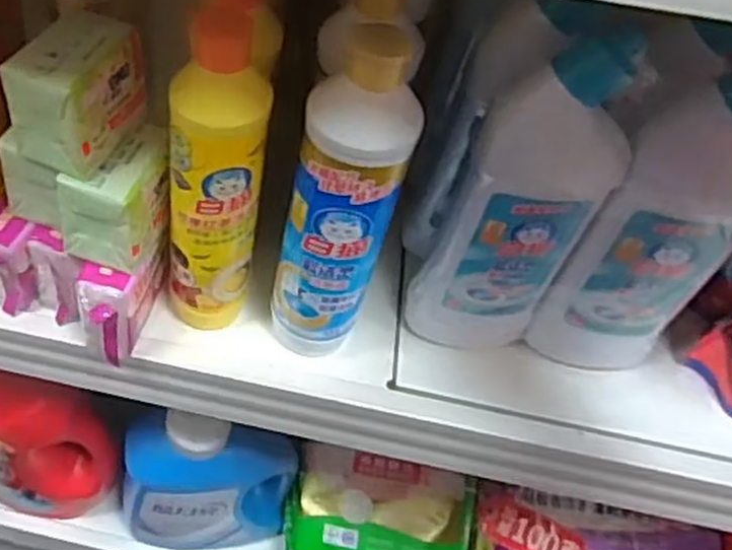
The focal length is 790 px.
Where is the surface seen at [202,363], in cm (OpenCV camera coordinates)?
(-11.3, 6.0, 53.4)

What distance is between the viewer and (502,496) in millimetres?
854

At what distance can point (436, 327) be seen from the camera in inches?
22.07

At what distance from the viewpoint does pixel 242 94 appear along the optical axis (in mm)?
386

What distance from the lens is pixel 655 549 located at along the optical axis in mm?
866

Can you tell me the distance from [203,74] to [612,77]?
19.8 centimetres

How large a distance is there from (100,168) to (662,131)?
302 mm

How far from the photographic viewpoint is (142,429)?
2.401ft

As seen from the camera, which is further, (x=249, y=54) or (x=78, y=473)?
(x=78, y=473)

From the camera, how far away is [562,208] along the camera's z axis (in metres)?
0.463

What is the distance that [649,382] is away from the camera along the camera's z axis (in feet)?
1.955

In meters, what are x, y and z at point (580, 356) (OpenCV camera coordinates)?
(0.137, 0.052, 0.570)

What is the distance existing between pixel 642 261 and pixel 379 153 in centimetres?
18.6

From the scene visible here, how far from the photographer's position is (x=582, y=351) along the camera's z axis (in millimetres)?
564

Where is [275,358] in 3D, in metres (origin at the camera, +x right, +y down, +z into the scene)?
(-0.064, 0.056, 0.547)

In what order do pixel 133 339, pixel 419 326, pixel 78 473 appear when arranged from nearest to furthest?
pixel 133 339 → pixel 419 326 → pixel 78 473

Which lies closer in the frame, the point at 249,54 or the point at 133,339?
the point at 249,54

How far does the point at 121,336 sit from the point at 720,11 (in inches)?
13.98

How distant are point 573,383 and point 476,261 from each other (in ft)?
0.457

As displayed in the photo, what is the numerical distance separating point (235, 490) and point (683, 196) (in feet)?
1.647

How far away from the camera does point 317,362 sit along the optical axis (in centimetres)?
55.1

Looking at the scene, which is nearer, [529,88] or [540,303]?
[529,88]

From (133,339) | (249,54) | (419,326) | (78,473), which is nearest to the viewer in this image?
(249,54)
